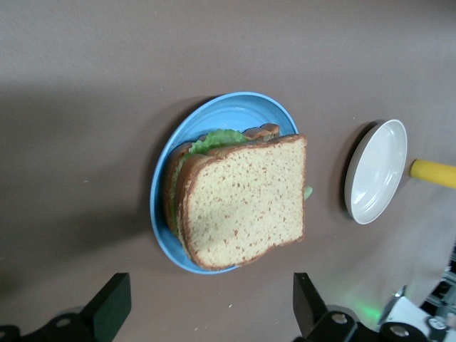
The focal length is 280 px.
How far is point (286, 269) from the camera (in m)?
0.443
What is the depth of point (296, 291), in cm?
14.0
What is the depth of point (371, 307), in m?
0.780
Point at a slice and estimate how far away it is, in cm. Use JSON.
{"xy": [239, 194], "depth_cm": 24.4}
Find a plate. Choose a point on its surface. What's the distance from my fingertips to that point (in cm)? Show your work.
Where the fingertips would meet: pixel (213, 278), depth: about 16.4 cm
Plate: pixel (377, 163), depth: about 53.5 cm
Forward = object depth - fingertip depth = 53.5 - 16.4 = 37.1 cm
Right of the fingertips: about 29.8 cm
Down from the fingertips: about -8.3 cm
Straight-line distance = sqrt(forward^2 + right^2 + down^2) = sqrt(37.1^2 + 29.8^2 + (-8.3)^2) = 48.3 cm
